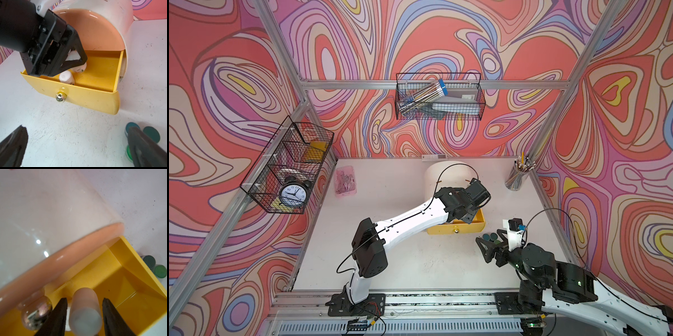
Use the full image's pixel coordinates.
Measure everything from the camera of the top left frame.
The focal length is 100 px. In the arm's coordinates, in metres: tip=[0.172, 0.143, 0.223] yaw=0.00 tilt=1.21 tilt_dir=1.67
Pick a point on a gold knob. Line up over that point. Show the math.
Gold knob: pixel (60, 97)
Going straight down, the gripper lands at: (103, 159)
Error right in the picture ≈ -0.061 m
Error up in the picture ≈ 0.084 m
Picture right, in the arm's axes = (cos(yaw), sin(yaw)) = (cos(0.00), sin(0.00)) = (1.000, 0.000)
Picture up, in the arm's axes = (-sin(yaw), cos(yaw)) = (0.000, 1.000)
Move = error right × picture right + error up × picture up = -0.061 × (1.000, 0.000) + 0.084 × (0.000, 1.000) = (-0.061, 0.084) m
New position = tip + move = (0.172, 0.143) + (-0.061, 0.084) = (0.111, 0.227) m
Distance to move = √((-0.061)² + 0.084²) = 0.104 m
Already lined up (within 0.02 m)? 0.104 ≥ 0.02, so no
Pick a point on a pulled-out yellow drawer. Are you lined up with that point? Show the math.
Pulled-out yellow drawer: pixel (88, 96)
Going straight down, the gripper lands at: (103, 159)
Error right in the picture ≈ -0.002 m
Error up in the picture ≈ 0.072 m
Picture right, in the arm's axes = (cos(yaw), sin(yaw)) = (cos(0.00), sin(0.00)) = (1.000, 0.000)
Picture up, in the arm's axes = (-sin(yaw), cos(yaw)) = (0.000, 1.000)
Move = error right × picture right + error up × picture up = -0.002 × (1.000, 0.000) + 0.072 × (0.000, 1.000) = (-0.002, 0.072) m
New position = tip + move = (0.172, 0.143) + (-0.002, 0.072) = (0.170, 0.215) m
Distance to move = √((-0.002)² + 0.072²) = 0.072 m
Lined up (within 0.02 m)? 0.072 ≥ 0.02, so no
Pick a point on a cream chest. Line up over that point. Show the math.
Cream chest: pixel (113, 4)
Going straight down, the gripper lands at: (103, 159)
Error right in the picture ≈ 0.072 m
Error up in the picture ≈ 0.204 m
Picture right, in the arm's axes = (cos(yaw), sin(yaw)) = (cos(0.00), sin(0.00)) = (1.000, 0.000)
Picture up, in the arm's axes = (-sin(yaw), cos(yaw)) = (0.000, 1.000)
Move = error right × picture right + error up × picture up = 0.072 × (1.000, 0.000) + 0.204 × (0.000, 1.000) = (0.072, 0.204) m
New position = tip + move = (0.172, 0.143) + (0.072, 0.204) = (0.244, 0.347) m
Distance to move = √(0.072² + 0.204²) = 0.216 m
Already lined up (within 0.02 m)? 0.216 ≥ 0.02, so no
